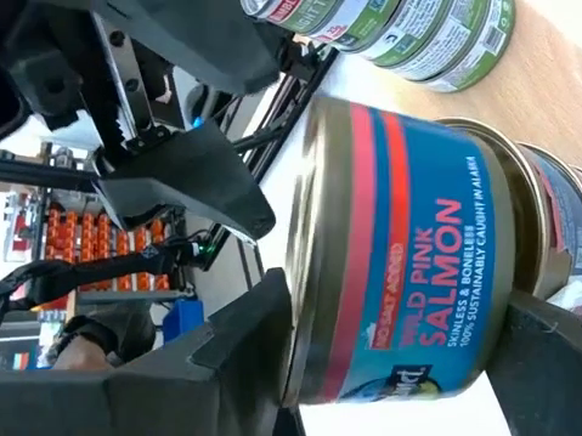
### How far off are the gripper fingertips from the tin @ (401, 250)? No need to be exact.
approx. 3 cm

